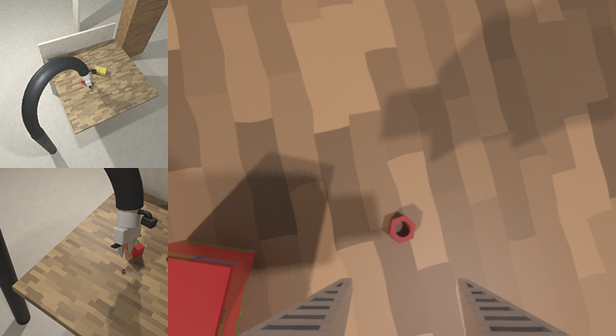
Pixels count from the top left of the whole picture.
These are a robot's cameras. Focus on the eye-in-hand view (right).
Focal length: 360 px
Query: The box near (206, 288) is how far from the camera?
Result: 128mm
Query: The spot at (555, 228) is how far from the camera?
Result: 210mm
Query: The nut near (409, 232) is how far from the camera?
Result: 188mm
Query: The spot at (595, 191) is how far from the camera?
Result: 218mm
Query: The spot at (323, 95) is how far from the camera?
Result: 192mm
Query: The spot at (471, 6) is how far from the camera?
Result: 215mm
